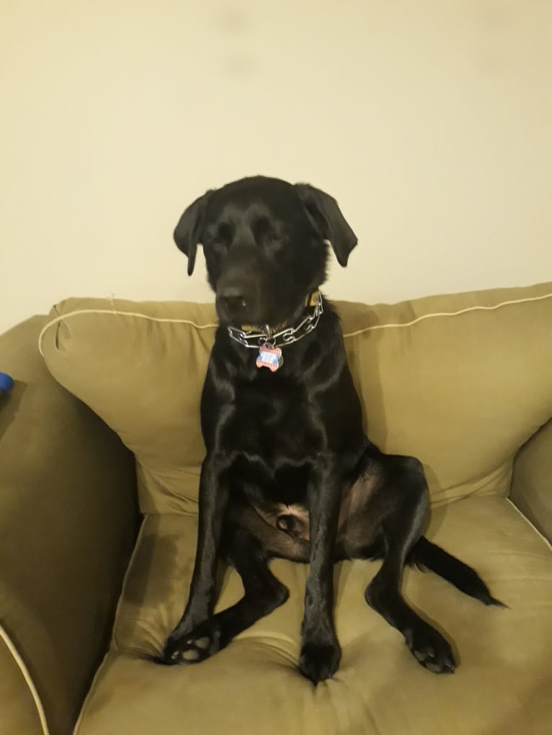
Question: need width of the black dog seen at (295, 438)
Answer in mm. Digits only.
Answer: 295

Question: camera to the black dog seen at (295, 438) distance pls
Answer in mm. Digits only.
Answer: 1152

